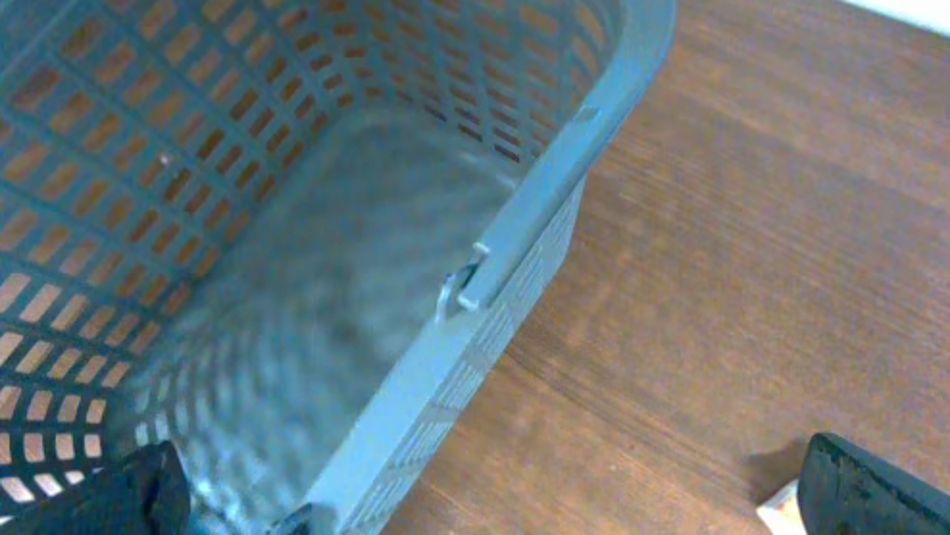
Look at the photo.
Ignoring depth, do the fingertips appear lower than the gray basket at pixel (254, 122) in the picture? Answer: Yes.
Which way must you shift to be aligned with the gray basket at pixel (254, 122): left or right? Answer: I'd say left.
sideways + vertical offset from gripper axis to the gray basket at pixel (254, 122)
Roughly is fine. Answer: It's 181 millimetres to the left and 45 millimetres down in the gripper's frame.
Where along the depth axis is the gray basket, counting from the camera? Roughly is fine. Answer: The camera is 463 millimetres from the gray basket.
